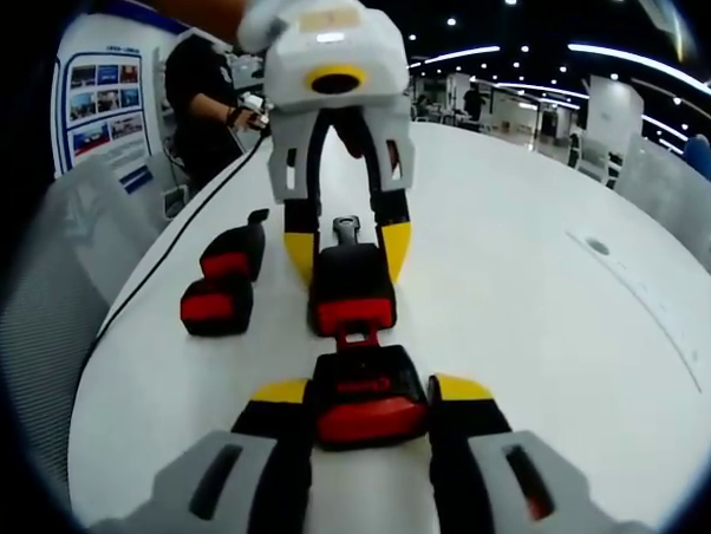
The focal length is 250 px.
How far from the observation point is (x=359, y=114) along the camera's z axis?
13.7 cm

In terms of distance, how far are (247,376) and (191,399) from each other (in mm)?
43

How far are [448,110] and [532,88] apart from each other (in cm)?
226.8

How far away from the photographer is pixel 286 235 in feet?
0.535

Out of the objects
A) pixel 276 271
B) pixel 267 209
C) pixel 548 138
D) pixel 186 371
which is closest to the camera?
pixel 186 371

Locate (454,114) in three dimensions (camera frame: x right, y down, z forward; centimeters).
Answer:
(204.6, -323.2, 423.8)

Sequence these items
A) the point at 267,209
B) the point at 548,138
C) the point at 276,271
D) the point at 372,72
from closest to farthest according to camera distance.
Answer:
the point at 372,72, the point at 276,271, the point at 267,209, the point at 548,138

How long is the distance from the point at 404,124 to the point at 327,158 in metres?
0.457

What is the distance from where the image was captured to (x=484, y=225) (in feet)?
0.862

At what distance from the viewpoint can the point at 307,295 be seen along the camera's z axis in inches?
7.17

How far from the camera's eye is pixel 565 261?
199 mm

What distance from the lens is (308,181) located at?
15.5 cm

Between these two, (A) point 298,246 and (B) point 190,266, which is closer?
(A) point 298,246

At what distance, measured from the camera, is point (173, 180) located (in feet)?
4.869

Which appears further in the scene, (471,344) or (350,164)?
(350,164)

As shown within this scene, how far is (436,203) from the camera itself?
0.312m

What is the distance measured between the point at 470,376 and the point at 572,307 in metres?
0.124

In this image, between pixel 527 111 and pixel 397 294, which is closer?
pixel 397 294

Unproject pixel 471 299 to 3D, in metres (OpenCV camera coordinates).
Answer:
(0.087, 0.024, 0.171)

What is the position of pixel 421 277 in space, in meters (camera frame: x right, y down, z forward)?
(0.053, 0.008, 0.195)

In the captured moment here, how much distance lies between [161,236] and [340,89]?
0.362 meters

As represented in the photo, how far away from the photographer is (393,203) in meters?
0.159

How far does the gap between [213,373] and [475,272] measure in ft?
0.704
